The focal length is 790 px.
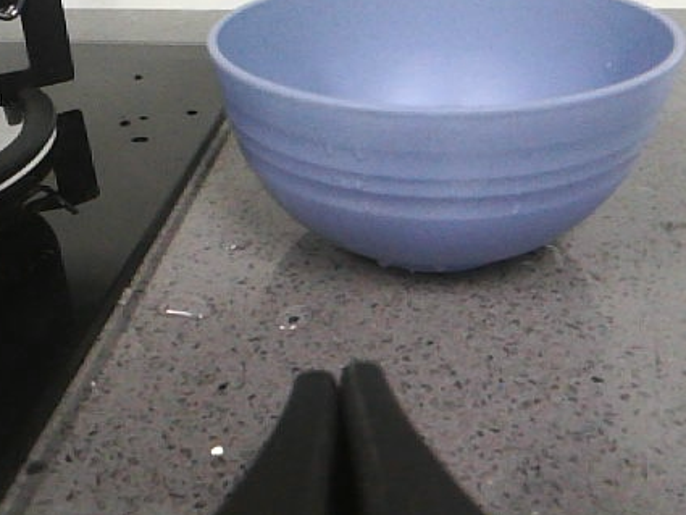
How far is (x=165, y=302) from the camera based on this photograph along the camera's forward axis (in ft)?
0.84

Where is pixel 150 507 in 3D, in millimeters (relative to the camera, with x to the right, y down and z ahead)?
(-44, 57, 187)

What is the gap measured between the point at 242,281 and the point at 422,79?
121 mm

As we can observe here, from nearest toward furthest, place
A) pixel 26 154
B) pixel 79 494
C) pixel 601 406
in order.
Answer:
1. pixel 79 494
2. pixel 601 406
3. pixel 26 154

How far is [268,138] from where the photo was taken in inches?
8.71

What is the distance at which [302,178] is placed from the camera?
222 mm

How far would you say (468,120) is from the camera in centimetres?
18.6

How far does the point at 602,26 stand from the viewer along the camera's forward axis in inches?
11.42

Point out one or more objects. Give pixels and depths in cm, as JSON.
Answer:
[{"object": "lighter blue bowl", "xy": [449, 115], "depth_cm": 18.6}, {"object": "speckled grey counter", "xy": [628, 375], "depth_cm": 22.0}]

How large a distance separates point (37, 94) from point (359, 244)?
21.2 centimetres

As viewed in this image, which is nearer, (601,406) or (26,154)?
(601,406)

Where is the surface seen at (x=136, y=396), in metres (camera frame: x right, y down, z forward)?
(-0.056, 0.038, 0.219)

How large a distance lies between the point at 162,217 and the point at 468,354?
131 millimetres

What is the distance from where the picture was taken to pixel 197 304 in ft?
0.83

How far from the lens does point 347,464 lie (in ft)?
0.30

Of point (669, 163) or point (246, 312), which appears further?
point (669, 163)

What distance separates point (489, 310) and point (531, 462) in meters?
0.06

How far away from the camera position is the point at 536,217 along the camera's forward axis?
0.696 feet
